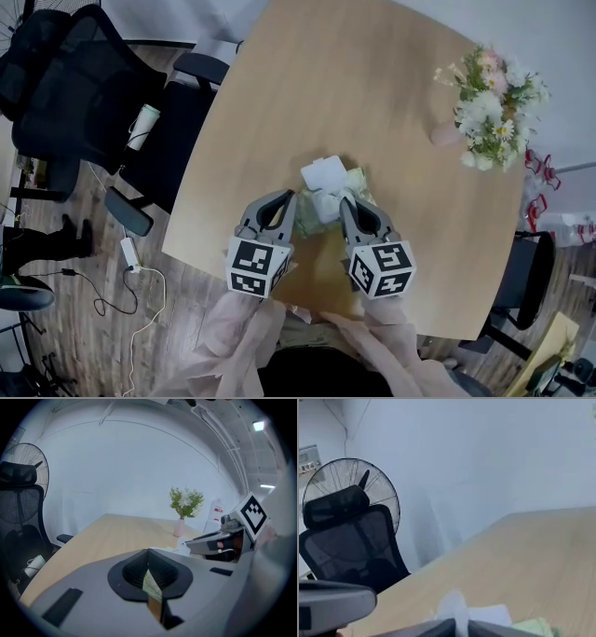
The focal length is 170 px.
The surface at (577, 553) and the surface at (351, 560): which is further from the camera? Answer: The surface at (351, 560)
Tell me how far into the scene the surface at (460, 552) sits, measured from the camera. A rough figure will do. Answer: Approx. 533 millimetres
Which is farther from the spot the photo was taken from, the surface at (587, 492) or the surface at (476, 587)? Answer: The surface at (587, 492)
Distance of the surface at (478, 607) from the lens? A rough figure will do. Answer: Approx. 258 millimetres
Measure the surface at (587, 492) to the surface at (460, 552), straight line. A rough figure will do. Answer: Approx. 532 millimetres
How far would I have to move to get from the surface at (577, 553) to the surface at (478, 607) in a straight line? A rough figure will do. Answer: Approx. 236 millimetres
